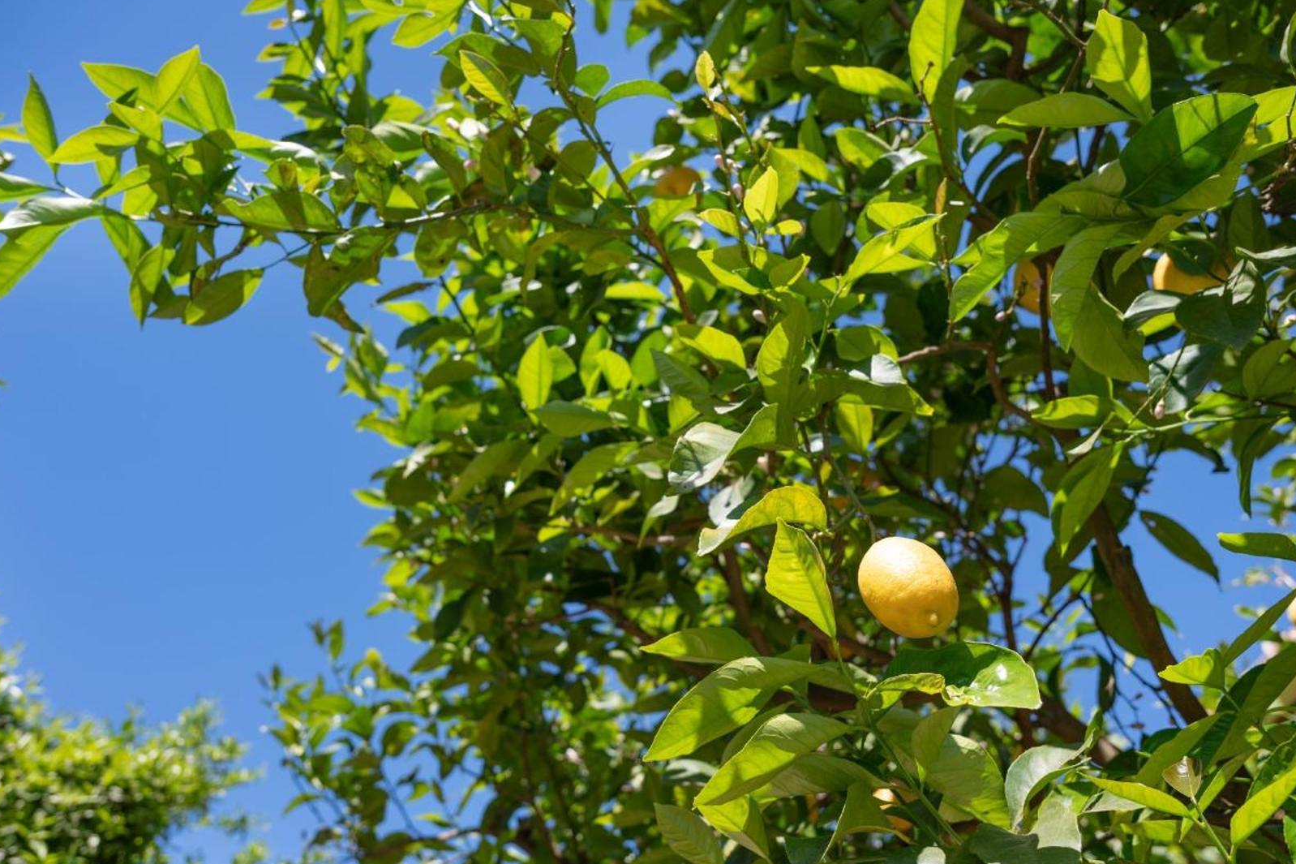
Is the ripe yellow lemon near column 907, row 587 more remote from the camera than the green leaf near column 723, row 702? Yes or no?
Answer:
Yes
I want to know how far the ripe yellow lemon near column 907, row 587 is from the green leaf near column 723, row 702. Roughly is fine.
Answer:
Roughly 18 cm in a straight line.
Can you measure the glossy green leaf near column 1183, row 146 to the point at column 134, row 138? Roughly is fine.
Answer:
Around 70 cm.
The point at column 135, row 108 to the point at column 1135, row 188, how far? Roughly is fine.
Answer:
Around 67 cm.
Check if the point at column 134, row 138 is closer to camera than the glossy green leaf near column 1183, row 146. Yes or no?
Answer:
No
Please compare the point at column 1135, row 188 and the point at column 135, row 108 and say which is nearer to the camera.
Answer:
Looks like the point at column 1135, row 188.
